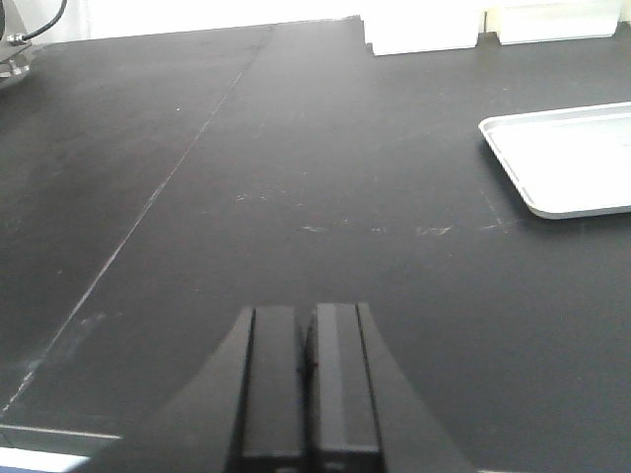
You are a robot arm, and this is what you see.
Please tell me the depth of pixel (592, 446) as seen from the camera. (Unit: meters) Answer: 0.213
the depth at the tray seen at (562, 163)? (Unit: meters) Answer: 0.371
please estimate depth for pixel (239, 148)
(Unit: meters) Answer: 0.486
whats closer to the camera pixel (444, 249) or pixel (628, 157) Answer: pixel (444, 249)
